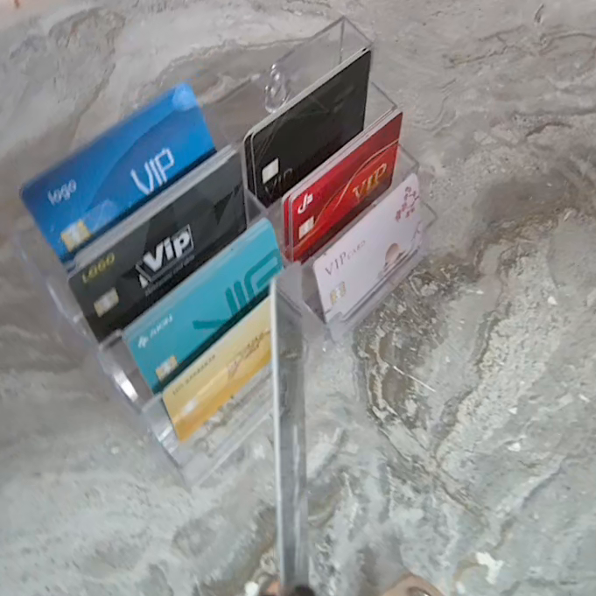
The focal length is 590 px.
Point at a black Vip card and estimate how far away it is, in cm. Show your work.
Pixel: (192, 220)
Edges: (81, 307), (241, 180)
Size in the image = √((241 − 81)² + (307 − 180)²) = 204 px
Physical size ≈ 8.9 cm
Distance from the camera = focal length × physical size / size in the image = 590 × 8.9 / 204 = 25.7 cm
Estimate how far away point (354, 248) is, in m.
0.317
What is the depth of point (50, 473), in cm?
29.0
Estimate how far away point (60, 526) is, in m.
0.280
